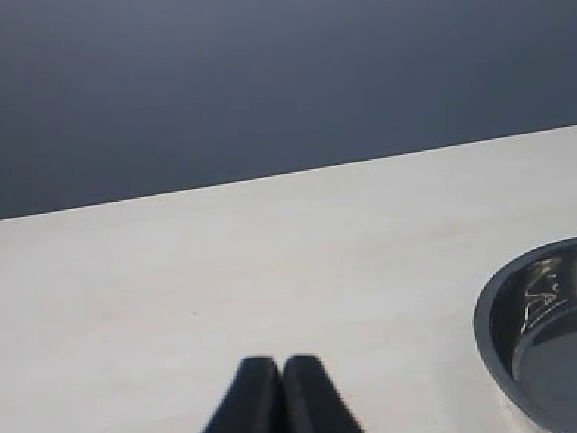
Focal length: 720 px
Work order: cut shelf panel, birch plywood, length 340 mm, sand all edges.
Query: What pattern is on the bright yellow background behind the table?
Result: The background isn't yellow; it's a plain dark blue-grey.
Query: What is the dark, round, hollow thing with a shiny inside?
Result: A dark bowl or pan
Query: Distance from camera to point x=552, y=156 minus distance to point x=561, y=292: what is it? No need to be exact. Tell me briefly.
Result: Point x=552, y=156 is farther by 255 millimetres.
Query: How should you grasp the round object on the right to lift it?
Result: Pinch its rim and keep it level
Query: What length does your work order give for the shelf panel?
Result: 340 mm
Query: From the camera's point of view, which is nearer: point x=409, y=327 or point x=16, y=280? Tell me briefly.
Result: Should be point x=409, y=327.
